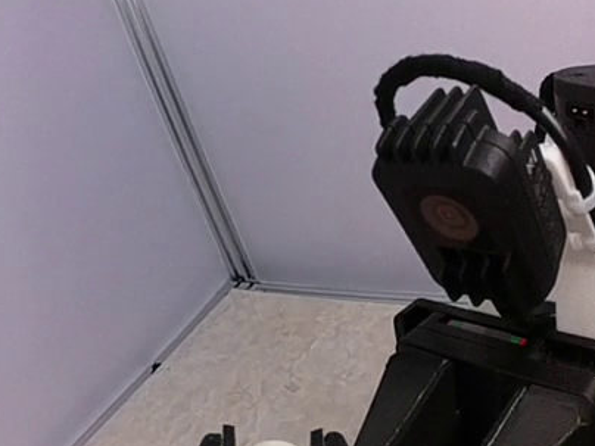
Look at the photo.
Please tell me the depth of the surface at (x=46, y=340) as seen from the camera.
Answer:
The surface at (x=46, y=340) sits about 64.9 cm away.
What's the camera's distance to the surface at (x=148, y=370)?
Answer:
Close to 77.9 cm.
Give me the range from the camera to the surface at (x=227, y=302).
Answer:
Roughly 87.0 cm.
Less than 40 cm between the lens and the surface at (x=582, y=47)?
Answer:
no
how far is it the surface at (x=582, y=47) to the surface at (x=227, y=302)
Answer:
The distance is about 66.0 cm.
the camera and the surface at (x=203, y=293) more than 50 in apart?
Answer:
no
